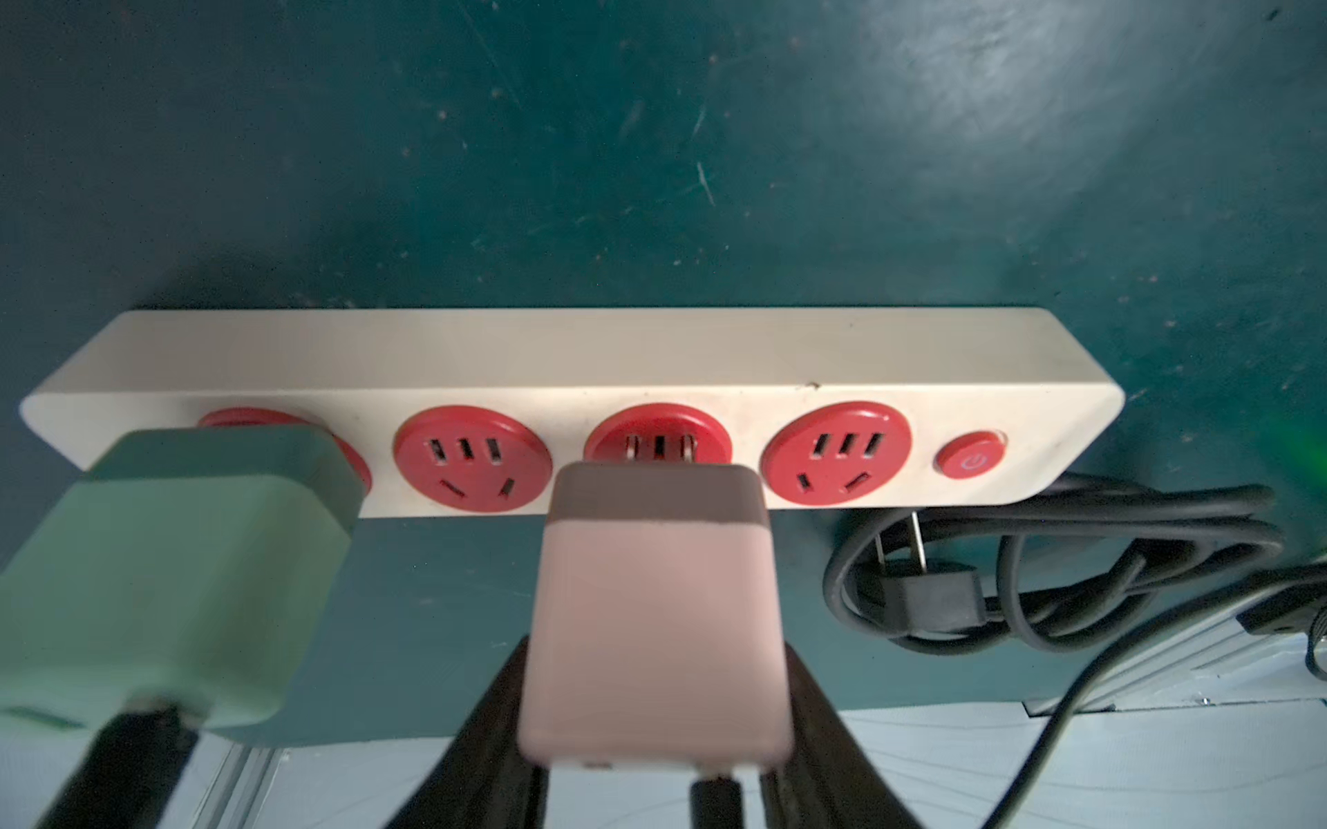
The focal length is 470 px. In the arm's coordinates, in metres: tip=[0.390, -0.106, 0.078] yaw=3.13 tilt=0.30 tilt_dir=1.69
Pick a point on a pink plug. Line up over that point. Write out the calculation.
Pink plug: pixel (652, 624)
Where the gripper would land: (648, 414)
Offset right in the image ≈ 0.000 m
Offset up in the image ≈ 0.028 m, ignoring height (the point only appears below the landing spot because of the viewpoint)
Image right, in the arm's axes = (cos(yaw), sin(yaw)) = (cos(3.13), sin(3.13)) = (-1.000, 0.012)
Image up, in the arm's axes = (-sin(yaw), cos(yaw)) = (-0.012, -1.000)
Move = offset right × image right + offset up × image up = 0.000 × (-1.000, 0.012) + 0.028 × (-0.012, -1.000) = (0.000, -0.028) m
New position = tip + move = (0.390, -0.106) + (0.000, -0.028) = (0.390, -0.134) m
Distance to move = √(0.000² + (-0.028)²) = 0.028 m
Lined up before moving (within 0.02 m)? 0.028 ≥ 0.02, so no
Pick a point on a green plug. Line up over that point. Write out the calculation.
Green plug: pixel (166, 574)
Where the gripper would land: (648, 414)
Offset right in the image ≈ -0.076 m
Offset up in the image ≈ 0.033 m, ignoring height (the point only appears below the landing spot because of the viewpoint)
Image right, in the arm's axes = (cos(yaw), sin(yaw)) = (cos(3.13), sin(3.13)) = (-1.000, 0.012)
Image up, in the arm's axes = (-sin(yaw), cos(yaw)) = (-0.012, -1.000)
Move = offset right × image right + offset up × image up = -0.076 × (-1.000, 0.012) + 0.033 × (-0.012, -1.000) = (0.076, -0.034) m
New position = tip + move = (0.390, -0.106) + (0.076, -0.034) = (0.466, -0.140) m
Distance to move = √(0.076² + (-0.034)²) = 0.083 m
Lined up before moving (within 0.02 m)? 0.083 ≥ 0.02, so no
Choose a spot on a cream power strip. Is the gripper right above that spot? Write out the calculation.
Cream power strip: pixel (574, 358)
Where the gripper would land: (648, 414)
Offset right in the image ≈ -0.016 m
Offset up in the image ≈ 0.036 m
Image right, in the arm's axes = (cos(yaw), sin(yaw)) = (cos(3.13), sin(3.13)) = (-1.000, 0.012)
Image up, in the arm's axes = (-sin(yaw), cos(yaw)) = (-0.012, -1.000)
Move = offset right × image right + offset up × image up = -0.016 × (-1.000, 0.012) + 0.036 × (-0.012, -1.000) = (0.016, -0.036) m
New position = tip + move = (0.390, -0.106) + (0.016, -0.036) = (0.406, -0.142) m
Distance to move = √(0.016² + (-0.036)²) = 0.039 m
Lined up (within 0.02 m)? 0.039 ≥ 0.02, so no
